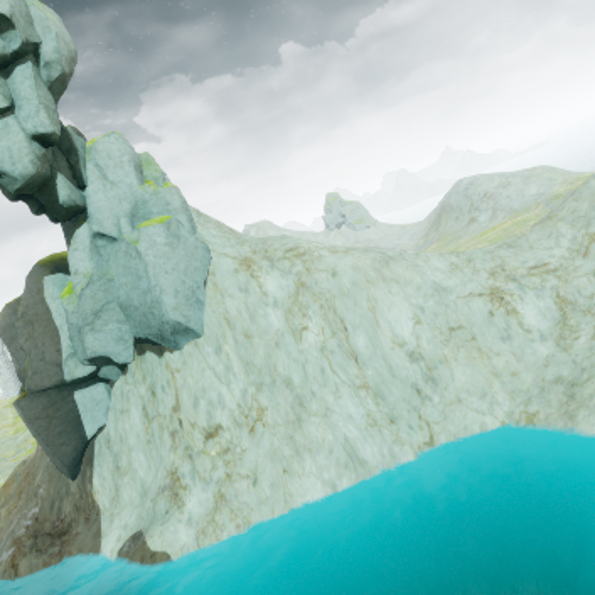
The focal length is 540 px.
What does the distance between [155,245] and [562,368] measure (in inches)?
740

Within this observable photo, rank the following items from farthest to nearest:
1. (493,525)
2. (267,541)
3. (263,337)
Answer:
1. (263,337)
2. (267,541)
3. (493,525)

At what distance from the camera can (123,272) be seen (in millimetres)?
26596

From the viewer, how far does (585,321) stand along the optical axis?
2328 centimetres

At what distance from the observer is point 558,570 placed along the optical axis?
20.0 meters

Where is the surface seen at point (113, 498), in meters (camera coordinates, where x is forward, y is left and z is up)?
(28.80, 9.40, -10.01)

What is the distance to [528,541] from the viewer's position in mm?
21033

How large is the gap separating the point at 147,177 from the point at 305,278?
1042 centimetres

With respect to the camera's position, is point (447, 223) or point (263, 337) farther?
point (447, 223)

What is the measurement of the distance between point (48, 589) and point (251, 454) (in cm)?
1286

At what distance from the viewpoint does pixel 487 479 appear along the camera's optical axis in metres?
22.9

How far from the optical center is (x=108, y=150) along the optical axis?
89.4 ft

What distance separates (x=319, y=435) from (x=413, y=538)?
5.29 meters

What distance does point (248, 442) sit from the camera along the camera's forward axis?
25490 mm

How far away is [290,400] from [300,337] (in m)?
2.90

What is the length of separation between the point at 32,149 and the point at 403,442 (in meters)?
20.6

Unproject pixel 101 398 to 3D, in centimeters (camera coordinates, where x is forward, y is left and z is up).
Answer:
(2966, 1054, -526)

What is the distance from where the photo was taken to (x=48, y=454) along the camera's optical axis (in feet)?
100

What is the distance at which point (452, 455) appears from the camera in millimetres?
23524

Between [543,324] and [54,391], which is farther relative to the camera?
[54,391]

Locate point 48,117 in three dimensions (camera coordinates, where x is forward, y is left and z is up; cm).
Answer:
(2325, 1129, 819)

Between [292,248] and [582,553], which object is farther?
[292,248]

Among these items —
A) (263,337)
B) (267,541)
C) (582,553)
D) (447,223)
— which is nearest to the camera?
(582,553)
